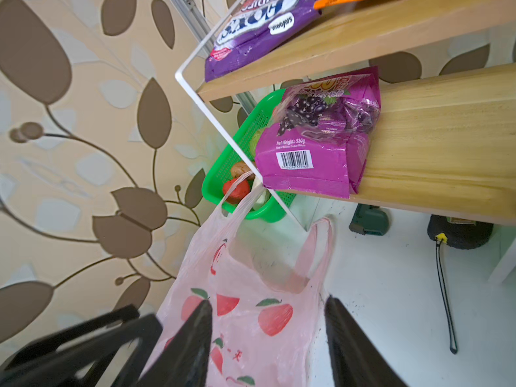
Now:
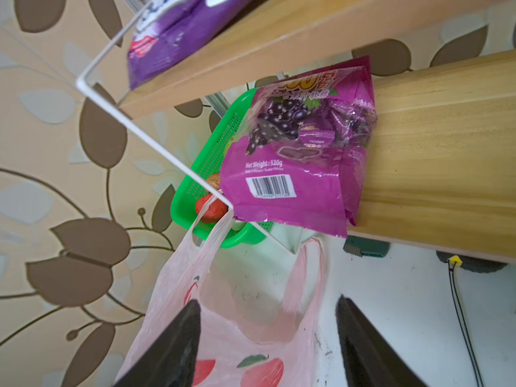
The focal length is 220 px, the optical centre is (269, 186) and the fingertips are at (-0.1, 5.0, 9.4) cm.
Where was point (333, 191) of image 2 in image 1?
[340, 161]
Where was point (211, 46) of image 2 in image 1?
[268, 57]
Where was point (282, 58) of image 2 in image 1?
[315, 67]
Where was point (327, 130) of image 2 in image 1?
[340, 120]
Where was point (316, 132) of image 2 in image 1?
[331, 122]
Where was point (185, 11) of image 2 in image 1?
[255, 35]
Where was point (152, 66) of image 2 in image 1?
[226, 67]
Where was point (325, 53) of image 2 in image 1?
[344, 64]
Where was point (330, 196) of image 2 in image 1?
[338, 166]
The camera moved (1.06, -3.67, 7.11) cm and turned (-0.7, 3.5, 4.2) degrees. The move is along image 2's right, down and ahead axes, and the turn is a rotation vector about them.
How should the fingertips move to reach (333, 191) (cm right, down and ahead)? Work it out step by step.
Match in image 1: (340, 161)
Lens distortion: small, but non-square pixels can throw off triangulation
Estimated depth ~ 17.2 cm
Right of the camera = (x - centre x) * depth / focal length = (333 - 269) * 17.2 / 220 = 5.0 cm
Down from the camera = (y - centre y) * depth / focal length = (191 - 186) * 17.2 / 220 = 0.4 cm
From the fingertips = (right, down, depth) - fingertips = (5.0, 0.4, 17.2) - (-0.1, 5.0, 9.4) = (5.1, -4.6, 7.8) cm
Between the fingers? no
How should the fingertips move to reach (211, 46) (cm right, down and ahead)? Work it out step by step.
Match in image 1: (268, 57)
Lens distortion: small
Without the rotation = (268, 57) rotated by (0.7, -3.5, -4.2) degrees = (245, 54)
Shift in x = 245 - 211 = 34 px
Pixels from centre = 245 - 269 = -24 px
Depth = (focal length * move right - pixels from centre * move ahead) / shift = (220 * 1.06 - (-24) * 7.11) / 34 = (233.2 - (-170.64)) / 34 = 403.84 / 34 = 11.9 cm
Right of the camera ~ -3.1 cm
Down from the camera ~ -7.1 cm
From the fingertips = (right, down, depth) - fingertips = (-3.1, -7.1, 11.9) - (-0.1, 5.0, 9.4) = (-3.0, -12.1, 2.5) cm
Between the fingers? no
